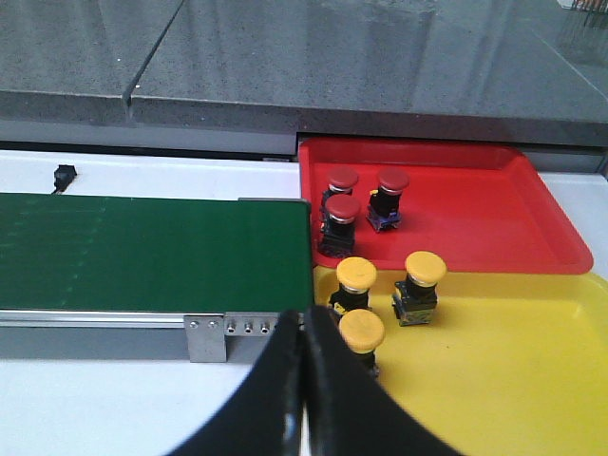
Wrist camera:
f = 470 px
The spot at (346, 411) has a depth from the camera of 71 mm.
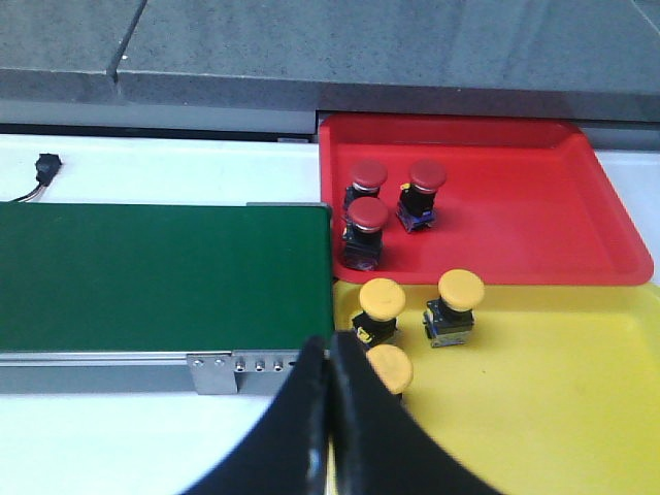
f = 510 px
The spot at (454, 336) has a depth from the camera of 449 mm.
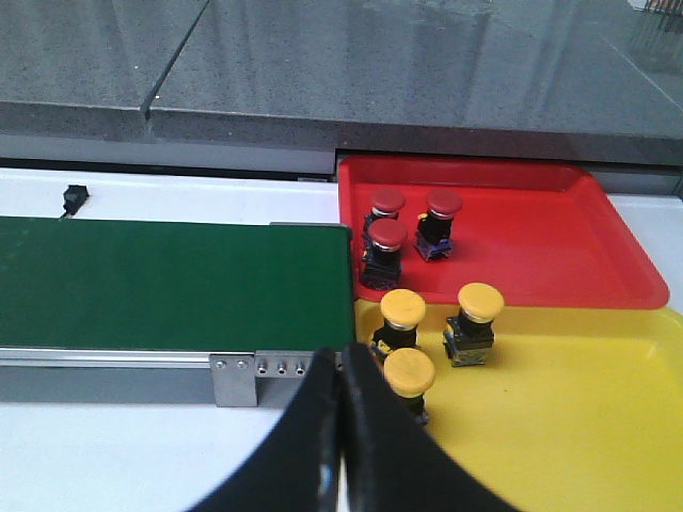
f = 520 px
The spot at (638, 414) has a depth from the camera of 449 mm.
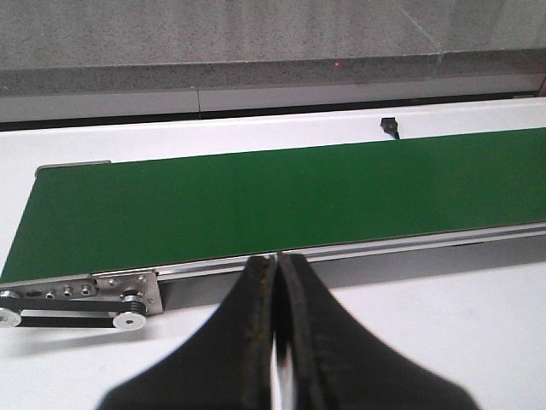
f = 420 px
The spot at (72, 310) has a depth from the camera of 348 mm.
